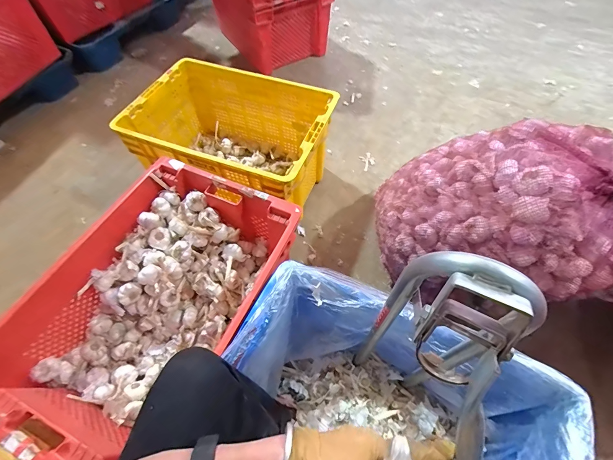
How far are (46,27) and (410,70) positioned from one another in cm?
163.0

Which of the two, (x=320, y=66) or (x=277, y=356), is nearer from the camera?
(x=277, y=356)

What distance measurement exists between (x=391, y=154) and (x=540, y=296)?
108.1cm

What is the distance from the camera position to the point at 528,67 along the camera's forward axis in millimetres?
1643

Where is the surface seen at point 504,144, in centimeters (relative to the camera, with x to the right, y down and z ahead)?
(40.4, -17.4, 62.3)

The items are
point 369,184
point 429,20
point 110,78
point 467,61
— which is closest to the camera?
point 369,184

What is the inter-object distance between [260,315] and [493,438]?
1.797 ft

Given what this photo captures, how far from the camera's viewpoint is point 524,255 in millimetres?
540

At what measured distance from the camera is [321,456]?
29.1cm

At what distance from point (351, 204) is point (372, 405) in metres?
0.666

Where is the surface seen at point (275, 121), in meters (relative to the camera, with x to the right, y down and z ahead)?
(-0.119, -0.418, 1.176)

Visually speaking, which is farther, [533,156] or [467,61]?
[467,61]

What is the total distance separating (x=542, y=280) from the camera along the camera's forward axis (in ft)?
1.791

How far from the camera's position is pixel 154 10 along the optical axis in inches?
66.17

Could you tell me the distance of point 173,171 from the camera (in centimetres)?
81.6

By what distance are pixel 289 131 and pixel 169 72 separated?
0.450 m

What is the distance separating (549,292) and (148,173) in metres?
0.929

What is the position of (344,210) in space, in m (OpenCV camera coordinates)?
(0.140, -0.072, 1.122)

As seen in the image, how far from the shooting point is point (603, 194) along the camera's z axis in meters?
0.534

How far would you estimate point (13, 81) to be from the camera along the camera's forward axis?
125.5 centimetres

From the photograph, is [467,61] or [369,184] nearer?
[369,184]

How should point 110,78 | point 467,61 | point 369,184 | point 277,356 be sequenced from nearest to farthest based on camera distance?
1. point 277,356
2. point 369,184
3. point 110,78
4. point 467,61

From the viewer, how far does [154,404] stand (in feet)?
1.222
